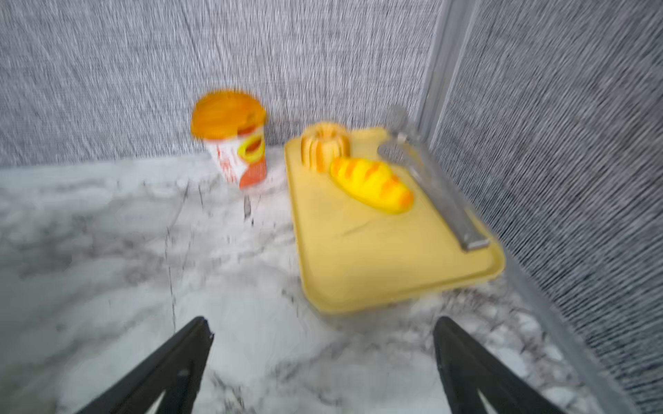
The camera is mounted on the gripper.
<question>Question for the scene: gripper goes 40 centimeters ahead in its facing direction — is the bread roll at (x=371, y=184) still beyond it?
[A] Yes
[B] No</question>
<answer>[B]</answer>
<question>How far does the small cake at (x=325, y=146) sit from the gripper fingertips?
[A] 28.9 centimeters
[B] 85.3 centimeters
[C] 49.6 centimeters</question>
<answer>[A]</answer>
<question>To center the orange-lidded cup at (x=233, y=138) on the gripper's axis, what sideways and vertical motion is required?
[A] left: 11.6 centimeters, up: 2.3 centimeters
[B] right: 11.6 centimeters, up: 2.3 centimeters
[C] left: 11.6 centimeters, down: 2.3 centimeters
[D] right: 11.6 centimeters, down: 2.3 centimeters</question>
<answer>[A]</answer>
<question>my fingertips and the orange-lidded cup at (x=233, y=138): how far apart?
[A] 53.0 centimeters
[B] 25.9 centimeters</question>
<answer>[B]</answer>
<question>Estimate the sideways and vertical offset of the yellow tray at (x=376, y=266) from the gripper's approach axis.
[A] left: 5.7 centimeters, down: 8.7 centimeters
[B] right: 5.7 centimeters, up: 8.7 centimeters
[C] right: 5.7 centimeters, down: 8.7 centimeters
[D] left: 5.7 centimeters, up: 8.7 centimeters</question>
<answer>[C]</answer>
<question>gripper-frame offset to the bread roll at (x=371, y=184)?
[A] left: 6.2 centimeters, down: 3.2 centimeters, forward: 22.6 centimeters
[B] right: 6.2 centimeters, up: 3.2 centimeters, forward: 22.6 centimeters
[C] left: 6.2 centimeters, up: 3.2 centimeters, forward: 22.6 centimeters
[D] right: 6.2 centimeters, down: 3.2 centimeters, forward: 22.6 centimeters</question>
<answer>[D]</answer>
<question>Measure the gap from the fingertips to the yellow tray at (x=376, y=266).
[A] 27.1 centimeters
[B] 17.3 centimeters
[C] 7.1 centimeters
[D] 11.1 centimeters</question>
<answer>[B]</answer>
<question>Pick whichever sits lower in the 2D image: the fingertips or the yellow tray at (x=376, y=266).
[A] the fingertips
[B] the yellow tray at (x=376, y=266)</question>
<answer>[A]</answer>
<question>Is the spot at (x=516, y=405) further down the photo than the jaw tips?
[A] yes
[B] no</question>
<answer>[A]</answer>
